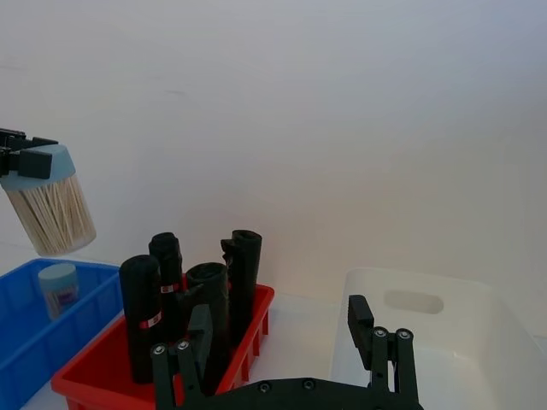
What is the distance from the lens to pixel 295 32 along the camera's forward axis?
47.9 centimetres

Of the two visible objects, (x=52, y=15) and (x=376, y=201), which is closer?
(x=376, y=201)

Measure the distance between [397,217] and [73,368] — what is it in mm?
464

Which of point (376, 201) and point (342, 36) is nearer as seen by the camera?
point (342, 36)

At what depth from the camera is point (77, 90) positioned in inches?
24.05

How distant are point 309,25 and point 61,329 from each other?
52.7 centimetres

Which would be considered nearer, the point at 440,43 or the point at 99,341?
the point at 99,341

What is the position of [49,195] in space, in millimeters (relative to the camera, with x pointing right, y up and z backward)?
(-161, 7, -242)

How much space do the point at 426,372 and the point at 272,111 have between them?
42.7 cm

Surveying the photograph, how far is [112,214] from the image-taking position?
68.0 centimetres

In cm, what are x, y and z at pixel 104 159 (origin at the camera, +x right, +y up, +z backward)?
(-32.1, 8.9, -64.2)

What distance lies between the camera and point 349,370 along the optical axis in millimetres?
440

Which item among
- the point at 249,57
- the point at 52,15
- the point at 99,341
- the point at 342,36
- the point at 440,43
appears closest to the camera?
the point at 99,341

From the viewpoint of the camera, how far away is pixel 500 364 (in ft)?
1.276

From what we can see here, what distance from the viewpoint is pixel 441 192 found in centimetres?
48.7

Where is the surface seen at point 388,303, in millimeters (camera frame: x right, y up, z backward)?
(168, -142, -483)

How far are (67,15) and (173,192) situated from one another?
1.139 feet

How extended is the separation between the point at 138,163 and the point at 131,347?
0.345 meters

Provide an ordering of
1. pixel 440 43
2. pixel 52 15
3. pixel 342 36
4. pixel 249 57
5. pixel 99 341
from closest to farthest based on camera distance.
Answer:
1. pixel 99 341
2. pixel 440 43
3. pixel 342 36
4. pixel 249 57
5. pixel 52 15

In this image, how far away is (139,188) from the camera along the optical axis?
0.641 meters

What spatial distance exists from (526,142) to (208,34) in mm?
474

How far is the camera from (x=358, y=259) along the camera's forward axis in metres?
0.560

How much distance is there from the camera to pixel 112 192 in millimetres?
662
